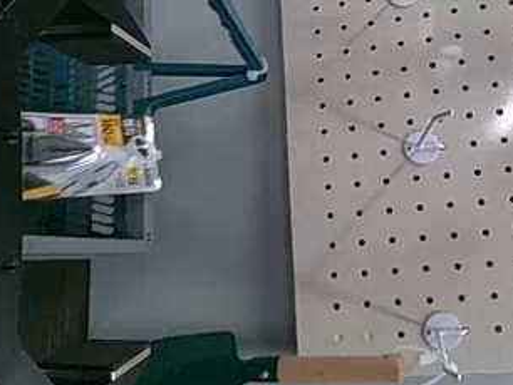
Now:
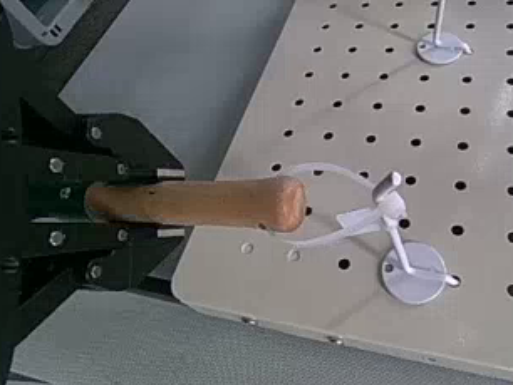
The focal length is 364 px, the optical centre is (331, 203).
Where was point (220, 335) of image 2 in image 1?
hidden
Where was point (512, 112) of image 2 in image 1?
[481, 201]
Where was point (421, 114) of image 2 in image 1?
[421, 213]
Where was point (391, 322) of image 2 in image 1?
[436, 362]
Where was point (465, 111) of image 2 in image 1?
[450, 205]
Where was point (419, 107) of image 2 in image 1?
[419, 207]
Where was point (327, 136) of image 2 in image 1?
[361, 243]
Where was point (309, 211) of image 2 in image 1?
[367, 302]
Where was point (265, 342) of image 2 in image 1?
hidden
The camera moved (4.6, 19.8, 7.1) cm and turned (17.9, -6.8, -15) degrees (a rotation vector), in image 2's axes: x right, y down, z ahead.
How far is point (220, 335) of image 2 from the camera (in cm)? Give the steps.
Match in image 1: hidden, so can't triangulate
Depth by eye ≈ 22.7 cm
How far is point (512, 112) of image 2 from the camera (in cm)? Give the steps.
Match in image 1: (481, 201)
Lens distortion: small
Corrected for the turn = (481, 201) rotated by (-17.9, 6.8, 15) degrees = (526, 372)
Shift in y = 372 - 112 = 260 px
Pixels from centre = 372 - 203 = 169 px
Depth = (focal length · move down - pixels from centre · move ahead) / shift = (364 · 19.8 - 169 · 7.1) / 260 = (7207.2 - 1199.9) / 260 = 6007.3 / 260 = 23.1 cm
